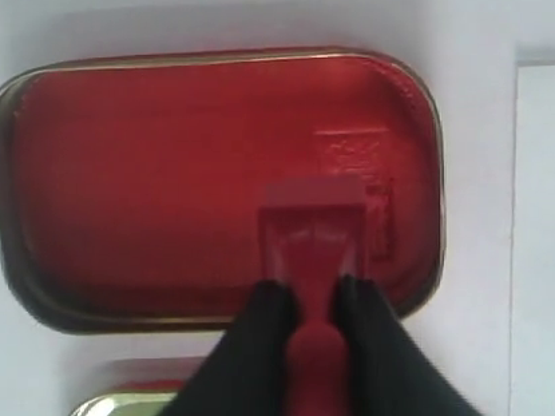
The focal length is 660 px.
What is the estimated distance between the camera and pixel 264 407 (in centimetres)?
8.2

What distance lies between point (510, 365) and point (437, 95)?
9.4cm

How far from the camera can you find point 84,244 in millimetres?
218

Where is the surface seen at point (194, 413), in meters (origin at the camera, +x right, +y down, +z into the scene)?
(-0.009, 0.023, 0.079)

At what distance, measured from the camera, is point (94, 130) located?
207mm

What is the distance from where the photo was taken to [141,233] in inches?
8.43

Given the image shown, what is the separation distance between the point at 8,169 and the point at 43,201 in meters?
0.014

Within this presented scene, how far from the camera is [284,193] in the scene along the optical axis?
0.400 feet

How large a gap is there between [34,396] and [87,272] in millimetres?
60

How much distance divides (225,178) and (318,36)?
2.05 inches

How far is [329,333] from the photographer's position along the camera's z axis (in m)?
0.101

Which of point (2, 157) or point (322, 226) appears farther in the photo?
point (2, 157)

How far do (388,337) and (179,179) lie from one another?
0.409ft

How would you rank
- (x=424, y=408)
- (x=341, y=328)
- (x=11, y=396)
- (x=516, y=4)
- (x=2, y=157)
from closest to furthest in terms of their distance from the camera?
(x=424, y=408)
(x=341, y=328)
(x=516, y=4)
(x=2, y=157)
(x=11, y=396)

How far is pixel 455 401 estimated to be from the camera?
0.080 meters

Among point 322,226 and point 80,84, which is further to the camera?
point 80,84

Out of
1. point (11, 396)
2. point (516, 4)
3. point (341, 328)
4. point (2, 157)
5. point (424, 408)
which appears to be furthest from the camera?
point (11, 396)

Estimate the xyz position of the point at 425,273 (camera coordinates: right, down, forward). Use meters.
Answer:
(0.045, 0.020, 0.200)

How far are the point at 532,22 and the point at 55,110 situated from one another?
0.482ft

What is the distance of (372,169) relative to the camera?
0.197 meters

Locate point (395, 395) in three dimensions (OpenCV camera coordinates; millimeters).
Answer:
(14, 22, 81)

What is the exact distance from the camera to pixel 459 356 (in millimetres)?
222

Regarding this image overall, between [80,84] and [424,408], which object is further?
[80,84]
